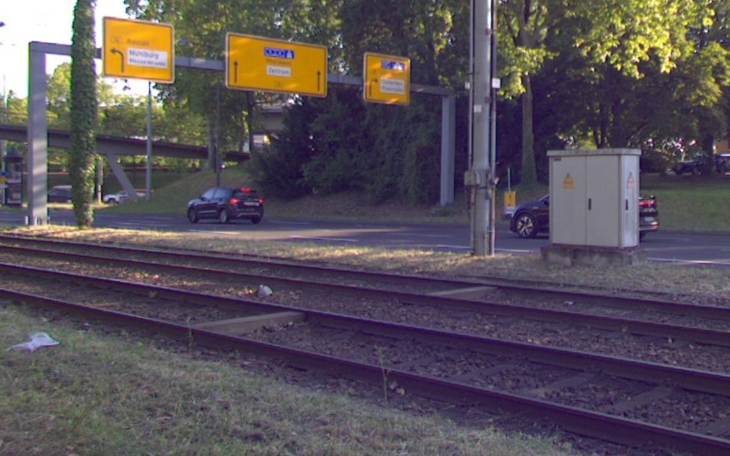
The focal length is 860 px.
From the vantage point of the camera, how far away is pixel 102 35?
1158 inches

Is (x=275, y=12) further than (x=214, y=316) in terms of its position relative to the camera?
Yes

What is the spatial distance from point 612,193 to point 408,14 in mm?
32400

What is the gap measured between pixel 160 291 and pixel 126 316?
1.30 metres

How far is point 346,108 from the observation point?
1895 inches

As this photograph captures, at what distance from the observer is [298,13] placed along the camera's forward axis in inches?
2208

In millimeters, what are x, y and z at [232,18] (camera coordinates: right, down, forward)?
(-8217, -12738, 54390)

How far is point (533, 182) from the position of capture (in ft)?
130

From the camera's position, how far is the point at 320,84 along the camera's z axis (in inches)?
1370

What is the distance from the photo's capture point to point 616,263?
12445 mm

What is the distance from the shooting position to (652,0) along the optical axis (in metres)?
32.3

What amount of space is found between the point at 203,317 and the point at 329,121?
39483 millimetres

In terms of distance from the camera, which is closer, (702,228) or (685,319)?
(685,319)

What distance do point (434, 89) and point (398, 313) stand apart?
36.1 meters

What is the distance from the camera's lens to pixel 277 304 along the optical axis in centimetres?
1146

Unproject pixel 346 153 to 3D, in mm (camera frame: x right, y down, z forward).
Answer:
(-991, -4117, 49355)

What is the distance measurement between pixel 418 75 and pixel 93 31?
21.2 meters

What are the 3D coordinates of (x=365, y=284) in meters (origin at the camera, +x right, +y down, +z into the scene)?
(0.02, 0.86, 13.97)

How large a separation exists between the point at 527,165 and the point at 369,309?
29863 mm

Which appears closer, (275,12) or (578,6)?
(578,6)

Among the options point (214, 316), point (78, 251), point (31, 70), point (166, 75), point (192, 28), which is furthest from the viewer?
point (192, 28)

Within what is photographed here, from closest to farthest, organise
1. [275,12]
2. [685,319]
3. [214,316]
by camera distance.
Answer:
[685,319] → [214,316] → [275,12]

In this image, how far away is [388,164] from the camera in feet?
151
